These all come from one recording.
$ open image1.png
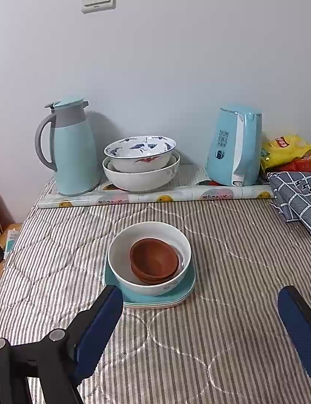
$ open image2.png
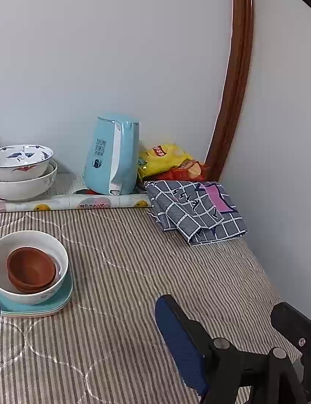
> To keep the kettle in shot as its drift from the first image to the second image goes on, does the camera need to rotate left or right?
Left.
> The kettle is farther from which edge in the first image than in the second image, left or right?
Left.
